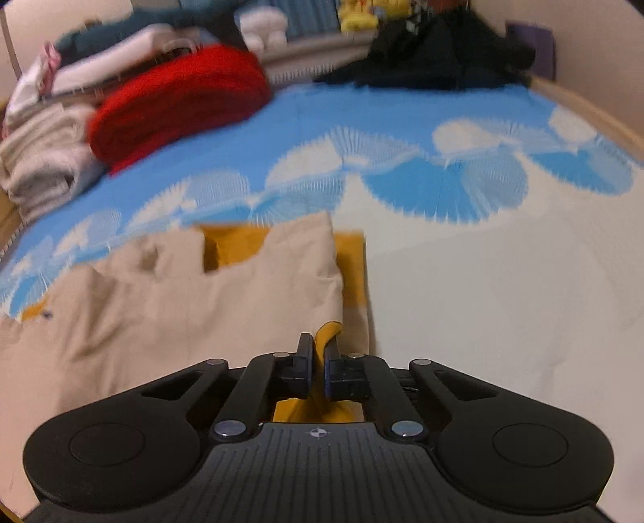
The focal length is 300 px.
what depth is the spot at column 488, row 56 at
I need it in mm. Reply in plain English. From the lens, the spot at column 488, row 56 is about 574 mm away.
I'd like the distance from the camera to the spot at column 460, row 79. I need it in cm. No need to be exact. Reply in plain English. Relative to the camera, the spot at column 460, row 79 sits at a depth of 61 cm.
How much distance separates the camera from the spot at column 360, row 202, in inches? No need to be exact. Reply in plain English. The range from the camera to the spot at column 360, row 202 is 15 in.
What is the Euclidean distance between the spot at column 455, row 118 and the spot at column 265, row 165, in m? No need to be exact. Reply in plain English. A straight line from the spot at column 455, row 118 to the spot at column 265, row 165 would be 0.40 m long.
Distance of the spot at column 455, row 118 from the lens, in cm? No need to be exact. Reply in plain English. Seen from the camera, the spot at column 455, row 118 lies at a depth of 52 cm.
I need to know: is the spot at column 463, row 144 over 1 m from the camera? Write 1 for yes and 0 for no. 0
